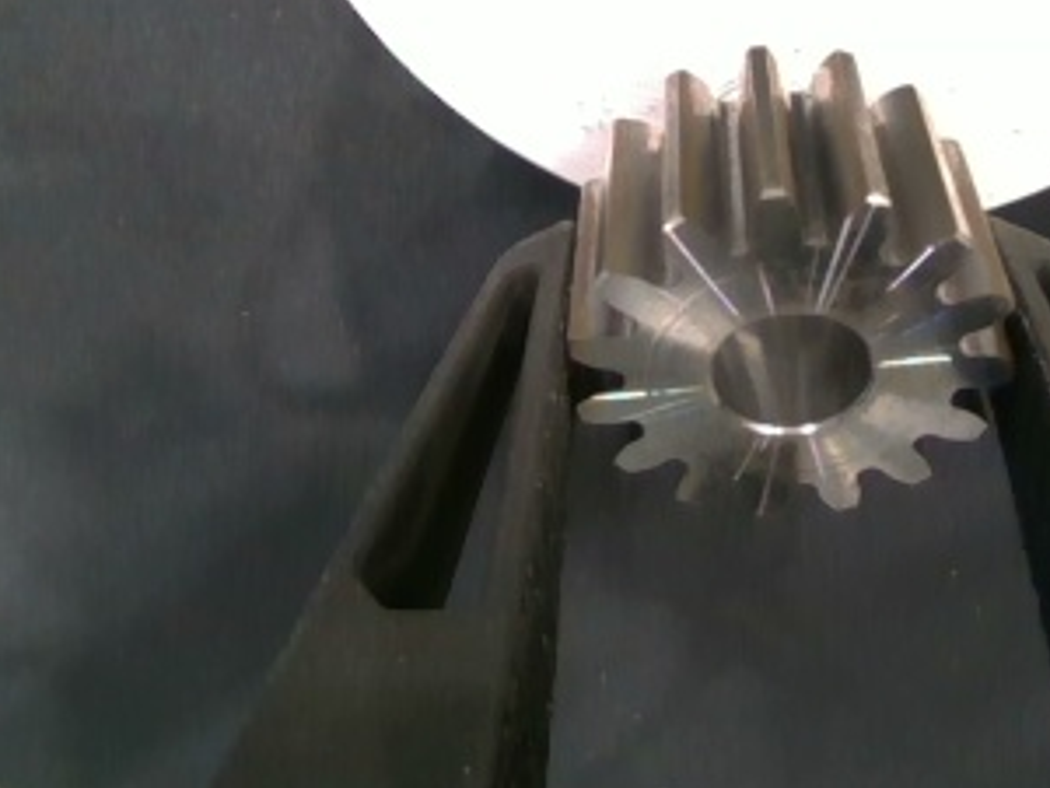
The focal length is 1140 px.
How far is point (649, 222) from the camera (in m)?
0.11
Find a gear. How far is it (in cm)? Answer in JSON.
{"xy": [789, 295], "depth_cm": 10.2}
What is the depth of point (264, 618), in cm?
20.3
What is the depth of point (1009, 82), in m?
0.14
